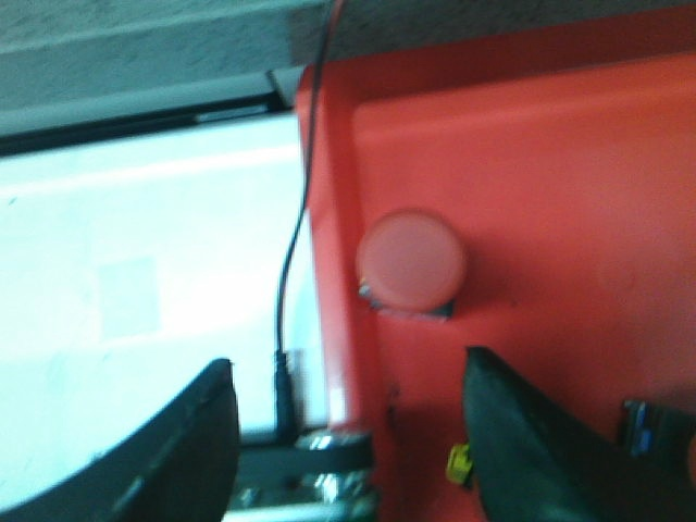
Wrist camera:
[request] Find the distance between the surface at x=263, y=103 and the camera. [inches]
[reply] 11.2 inches
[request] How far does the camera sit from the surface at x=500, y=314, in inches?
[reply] 9.7 inches
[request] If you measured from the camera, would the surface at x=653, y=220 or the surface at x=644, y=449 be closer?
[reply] the surface at x=644, y=449
